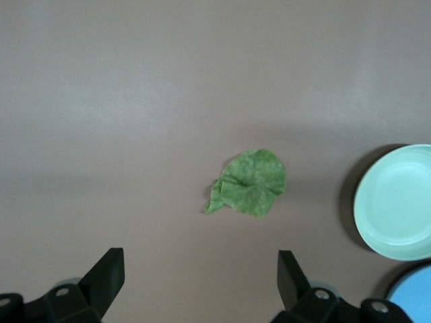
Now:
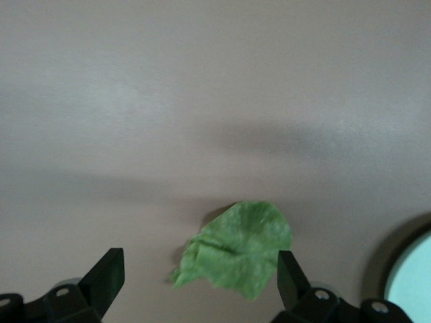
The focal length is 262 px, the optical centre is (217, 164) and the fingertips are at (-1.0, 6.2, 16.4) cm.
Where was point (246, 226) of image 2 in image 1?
[252, 166]
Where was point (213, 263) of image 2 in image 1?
[232, 193]
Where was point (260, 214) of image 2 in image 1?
[260, 157]
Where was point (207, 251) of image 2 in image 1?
[227, 185]
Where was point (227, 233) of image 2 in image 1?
[239, 172]
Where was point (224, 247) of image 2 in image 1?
[239, 182]
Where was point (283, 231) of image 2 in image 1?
[278, 167]
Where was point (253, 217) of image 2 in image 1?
[256, 160]
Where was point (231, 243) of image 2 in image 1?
[243, 179]
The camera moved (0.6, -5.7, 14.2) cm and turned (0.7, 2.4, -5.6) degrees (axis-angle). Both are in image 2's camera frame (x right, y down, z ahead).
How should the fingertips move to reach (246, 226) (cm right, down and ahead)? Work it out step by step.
Same point in image 1: (252, 166)
Lens distortion: small
With the camera's turn undone = (252, 166) rotated by (-0.7, -2.4, 5.6) degrees = (240, 172)
Parallax in y = 172 - 226 = -54 px
Pixels from centre = 172 - 164 = 8 px
Depth = (focal length × move down - pixels from centre × move ahead) / parallax = (262 × (-5.7) - 8 × 14.2) / (-54) = (-1493.4 - 113.6) / (-54) = -1607 / (-54) = 29.8 cm
Right of the camera = (x - centre x) × depth / focal length = (246 - 217) × 29.8 / 262 = 3.3 cm
Down from the camera = (y - centre y) × depth / focal length = (226 - 164) × 29.8 / 262 = 7.1 cm
From the fingertips = (right, down, depth) - fingertips = (3.3, 7.1, 29.8) - (-1.0, 6.2, 16.4) = (4.3, 0.9, 13.4) cm
Is that point where the fingertips would close? no
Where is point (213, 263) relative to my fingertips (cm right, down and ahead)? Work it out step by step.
Same point in image 1: (232, 193)
Lens distortion: small
With the camera's turn undone = (232, 193) rotated by (-0.7, -2.4, 5.6) degrees = (218, 197)
Parallax in y = 197 - 263 = -66 px
Pixels from centre = 197 - 164 = 33 px
Depth = (focal length × move down - pixels from centre × move ahead) / parallax = (262 × (-5.7) - 33 × 14.2) / (-66) = (-1493.4 - 468.6) / (-66) = -1962 / (-66) = 29.7 cm
Right of the camera = (x - centre x) × depth / focal length = (213 - 217) × 29.7 / 262 = -0.5 cm
Down from the camera = (y - centre y) × depth / focal length = (263 - 164) × 29.7 / 262 = 11.2 cm
From the fingertips = (right, down, depth) - fingertips = (-0.5, 11.2, 29.7) - (-1.0, 6.2, 16.4) = (0.5, 5.0, 13.3) cm
Is that point where the fingertips would close? no
